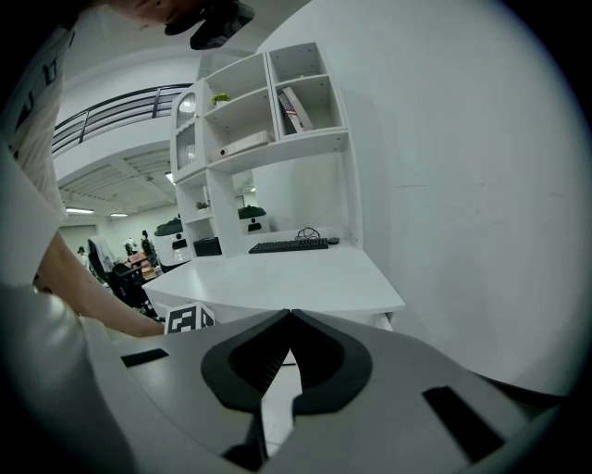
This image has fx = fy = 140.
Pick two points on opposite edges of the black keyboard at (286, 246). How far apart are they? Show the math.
Actual size ≈ 41.4 cm
Edge pixels: (250, 249), (327, 243)
Size in pixels = √((327 - 250)² + (249 - 243)²) = 77 px
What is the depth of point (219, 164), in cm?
59.3
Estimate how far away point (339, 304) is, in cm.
28.5
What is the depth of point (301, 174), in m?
1.07
